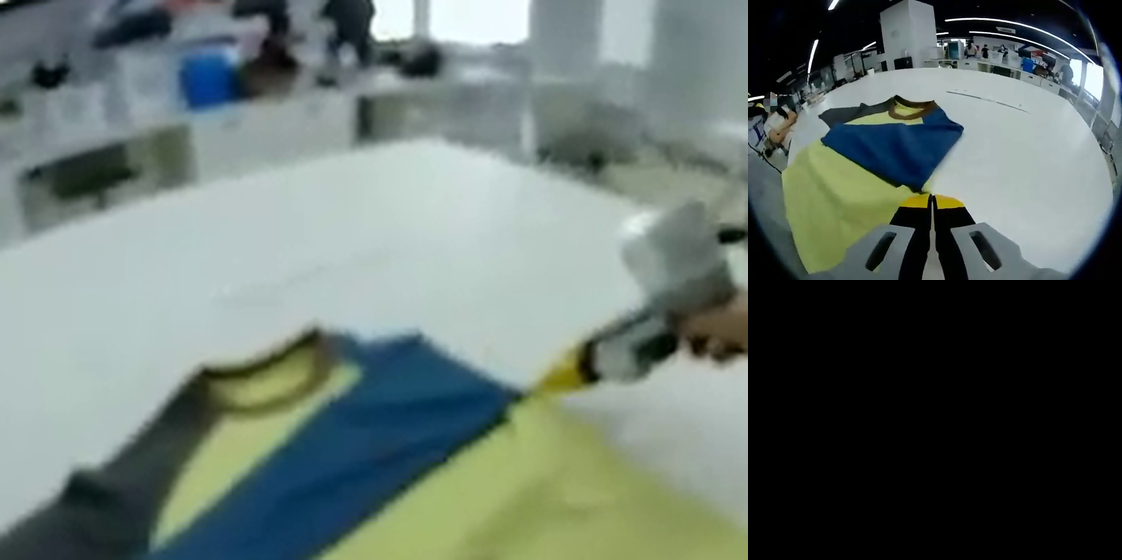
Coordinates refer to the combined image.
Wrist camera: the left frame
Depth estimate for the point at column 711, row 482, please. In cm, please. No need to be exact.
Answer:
About 37 centimeters.
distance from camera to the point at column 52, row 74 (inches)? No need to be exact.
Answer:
About 193 inches.
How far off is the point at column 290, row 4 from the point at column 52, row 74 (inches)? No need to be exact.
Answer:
About 95 inches.
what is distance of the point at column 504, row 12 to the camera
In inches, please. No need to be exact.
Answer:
About 188 inches.
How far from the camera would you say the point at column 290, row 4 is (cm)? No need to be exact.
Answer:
About 524 centimeters.
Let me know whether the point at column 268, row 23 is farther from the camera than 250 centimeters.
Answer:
Yes.
